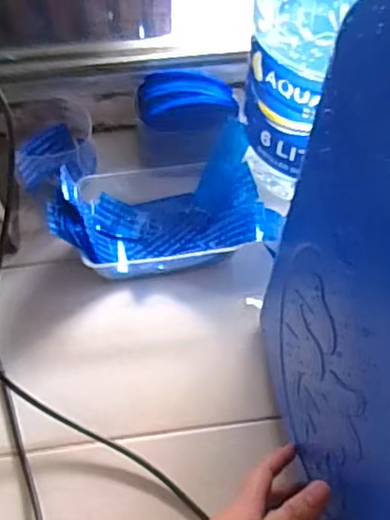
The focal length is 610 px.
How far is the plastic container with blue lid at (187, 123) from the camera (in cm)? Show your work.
Endpoints: (136, 113), (239, 113)
Physical size ≈ 11.6 cm
Size in pixels = 239 - 136 = 103 px
Distance = focal length · physical size / size in pixels = 610 · 11.6 / 103 = 68.7 cm
